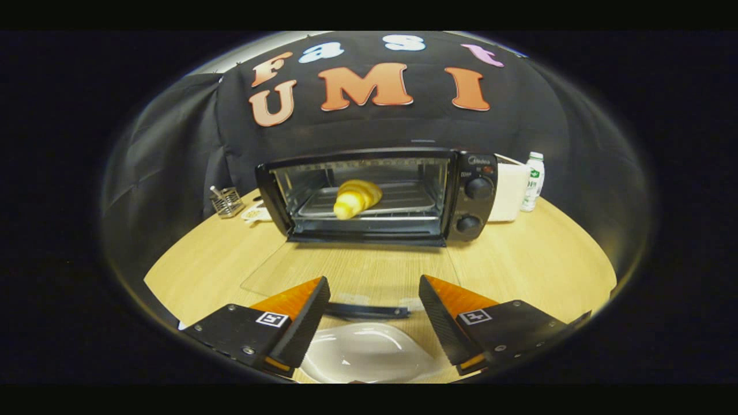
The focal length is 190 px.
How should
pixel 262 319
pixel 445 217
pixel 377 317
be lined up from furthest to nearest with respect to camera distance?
pixel 445 217, pixel 377 317, pixel 262 319

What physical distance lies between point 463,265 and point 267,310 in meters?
0.25

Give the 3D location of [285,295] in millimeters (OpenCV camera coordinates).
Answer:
(-62, 68, 106)

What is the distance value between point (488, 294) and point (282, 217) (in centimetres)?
35.7

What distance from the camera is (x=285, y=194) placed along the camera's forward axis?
0.30 metres

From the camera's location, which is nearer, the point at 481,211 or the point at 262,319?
the point at 262,319

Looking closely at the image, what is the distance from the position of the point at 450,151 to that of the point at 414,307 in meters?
0.22

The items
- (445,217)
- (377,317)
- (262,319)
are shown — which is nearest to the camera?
(262,319)

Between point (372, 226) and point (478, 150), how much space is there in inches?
8.20

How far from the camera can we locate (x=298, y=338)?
6.6 centimetres

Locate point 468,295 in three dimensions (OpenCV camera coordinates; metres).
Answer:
(0.062, 0.064, 0.099)

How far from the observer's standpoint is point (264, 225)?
16.92 inches

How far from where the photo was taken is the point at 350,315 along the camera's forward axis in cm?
18.0

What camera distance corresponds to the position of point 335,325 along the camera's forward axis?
0.17 metres

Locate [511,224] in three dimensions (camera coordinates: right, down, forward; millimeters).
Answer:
(285, 32, 308)

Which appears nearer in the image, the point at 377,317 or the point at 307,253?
the point at 377,317

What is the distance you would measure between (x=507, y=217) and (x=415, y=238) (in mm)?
209

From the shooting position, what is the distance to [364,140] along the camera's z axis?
726 millimetres

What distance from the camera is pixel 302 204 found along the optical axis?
0.36 metres

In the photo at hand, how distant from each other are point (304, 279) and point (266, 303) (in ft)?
0.55

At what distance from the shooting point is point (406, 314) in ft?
0.57

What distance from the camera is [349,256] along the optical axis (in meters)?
0.29

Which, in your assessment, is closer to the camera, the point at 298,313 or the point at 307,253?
the point at 298,313
